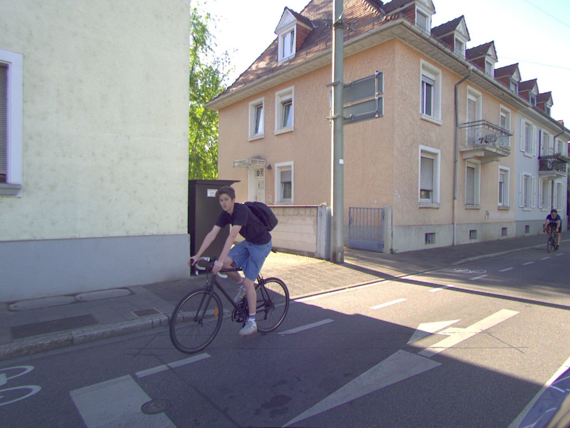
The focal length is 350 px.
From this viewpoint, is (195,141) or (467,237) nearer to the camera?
(467,237)

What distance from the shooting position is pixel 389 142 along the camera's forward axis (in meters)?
12.3

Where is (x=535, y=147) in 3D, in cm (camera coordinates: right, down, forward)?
(1582, -403, 2266)

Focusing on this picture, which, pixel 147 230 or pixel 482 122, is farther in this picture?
pixel 482 122

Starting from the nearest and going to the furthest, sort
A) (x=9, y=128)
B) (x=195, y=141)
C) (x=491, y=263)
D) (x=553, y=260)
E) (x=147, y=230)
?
(x=9, y=128)
(x=147, y=230)
(x=491, y=263)
(x=553, y=260)
(x=195, y=141)

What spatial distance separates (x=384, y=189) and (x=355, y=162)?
65.0 inches

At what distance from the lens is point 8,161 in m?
5.29

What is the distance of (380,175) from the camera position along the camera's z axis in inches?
498

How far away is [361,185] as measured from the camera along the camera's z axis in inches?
520

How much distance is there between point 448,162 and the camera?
1482 centimetres

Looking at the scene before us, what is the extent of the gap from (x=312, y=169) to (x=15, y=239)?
11286mm

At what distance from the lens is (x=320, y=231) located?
10.1m

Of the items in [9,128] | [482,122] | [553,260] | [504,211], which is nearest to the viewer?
[9,128]

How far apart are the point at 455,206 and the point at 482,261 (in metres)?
4.84

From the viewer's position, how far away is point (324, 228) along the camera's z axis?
9956 millimetres

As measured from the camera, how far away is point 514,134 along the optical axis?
1999cm

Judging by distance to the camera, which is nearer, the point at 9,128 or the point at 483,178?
the point at 9,128

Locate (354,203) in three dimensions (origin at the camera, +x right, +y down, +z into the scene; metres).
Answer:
(2.64, -0.39, 13.46)

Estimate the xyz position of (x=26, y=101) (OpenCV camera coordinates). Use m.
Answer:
(-3.99, -1.68, 5.36)

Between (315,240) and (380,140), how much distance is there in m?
4.71

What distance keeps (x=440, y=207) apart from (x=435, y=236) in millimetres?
1168

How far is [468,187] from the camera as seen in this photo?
52.9 feet

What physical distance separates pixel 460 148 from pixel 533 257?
5.33m
